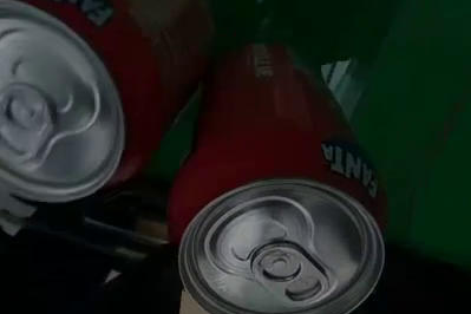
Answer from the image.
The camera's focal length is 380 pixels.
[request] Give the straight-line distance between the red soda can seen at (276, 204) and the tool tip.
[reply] 2.5 cm in a straight line.
